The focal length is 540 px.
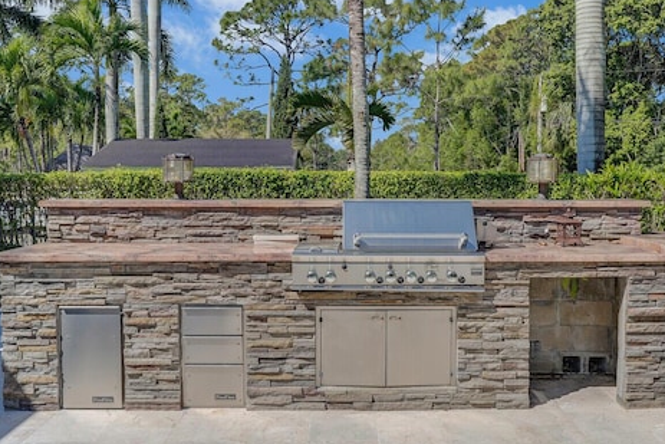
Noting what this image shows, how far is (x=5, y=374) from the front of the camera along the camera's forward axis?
4618 mm

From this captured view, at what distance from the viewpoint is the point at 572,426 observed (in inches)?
165

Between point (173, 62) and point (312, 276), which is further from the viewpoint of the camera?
point (173, 62)

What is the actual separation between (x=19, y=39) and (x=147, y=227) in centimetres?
1250

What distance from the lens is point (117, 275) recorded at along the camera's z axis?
451 cm

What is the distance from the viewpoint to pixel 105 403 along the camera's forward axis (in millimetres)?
4594

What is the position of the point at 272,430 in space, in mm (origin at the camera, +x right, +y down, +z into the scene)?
(-457, 1593, 4192)

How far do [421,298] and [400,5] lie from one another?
823 inches

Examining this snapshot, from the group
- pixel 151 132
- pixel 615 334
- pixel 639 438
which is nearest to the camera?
pixel 639 438

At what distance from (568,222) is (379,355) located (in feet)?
7.43

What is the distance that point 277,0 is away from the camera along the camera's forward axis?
28.2 metres

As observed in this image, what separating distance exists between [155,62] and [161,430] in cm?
1437

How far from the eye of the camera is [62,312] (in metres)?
4.54

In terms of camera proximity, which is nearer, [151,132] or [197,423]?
[197,423]

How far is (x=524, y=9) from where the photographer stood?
90.5ft

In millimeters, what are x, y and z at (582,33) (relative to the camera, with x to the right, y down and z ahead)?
(4358, -3278, 9131)

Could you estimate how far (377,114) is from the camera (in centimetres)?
900

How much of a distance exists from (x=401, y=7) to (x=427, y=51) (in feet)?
7.25

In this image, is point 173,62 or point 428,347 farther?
point 173,62

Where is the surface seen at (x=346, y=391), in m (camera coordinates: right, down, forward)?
(0.12, 1.40, 4.48)

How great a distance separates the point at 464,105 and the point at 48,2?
55.4 feet

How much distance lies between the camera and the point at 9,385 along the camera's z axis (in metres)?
4.61

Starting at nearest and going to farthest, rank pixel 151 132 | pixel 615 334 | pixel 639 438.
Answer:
pixel 639 438
pixel 615 334
pixel 151 132
